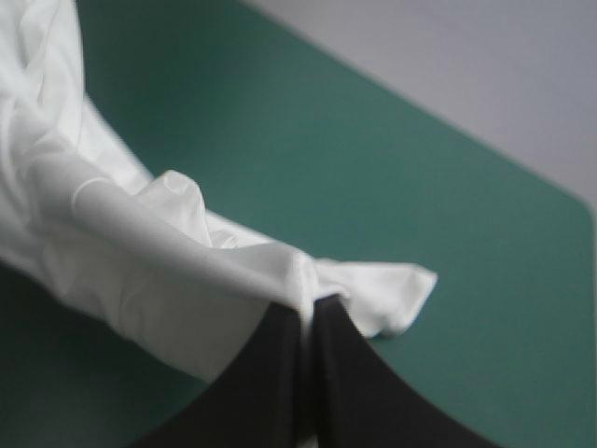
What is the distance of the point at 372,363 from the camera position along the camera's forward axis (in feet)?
0.275

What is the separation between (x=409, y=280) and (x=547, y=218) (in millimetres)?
295

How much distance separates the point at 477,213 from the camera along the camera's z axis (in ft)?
2.098

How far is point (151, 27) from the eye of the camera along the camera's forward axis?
22.93 inches

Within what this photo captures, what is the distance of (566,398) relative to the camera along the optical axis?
54.3 cm

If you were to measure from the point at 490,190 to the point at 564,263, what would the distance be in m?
0.142

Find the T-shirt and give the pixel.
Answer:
(112, 242)

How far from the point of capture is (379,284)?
1.691 feet

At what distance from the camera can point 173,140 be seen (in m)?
0.515

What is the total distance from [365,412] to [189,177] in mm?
453

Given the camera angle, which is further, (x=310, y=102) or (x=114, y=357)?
(x=310, y=102)

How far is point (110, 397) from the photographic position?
0.373 m

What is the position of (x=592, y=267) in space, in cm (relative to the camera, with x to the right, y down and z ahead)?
(42.6, 9.4, 67.3)

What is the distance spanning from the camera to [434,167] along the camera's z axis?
0.652 m

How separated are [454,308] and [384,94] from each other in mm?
323

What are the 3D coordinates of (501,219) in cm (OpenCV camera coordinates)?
(28.6, 2.4, 65.1)
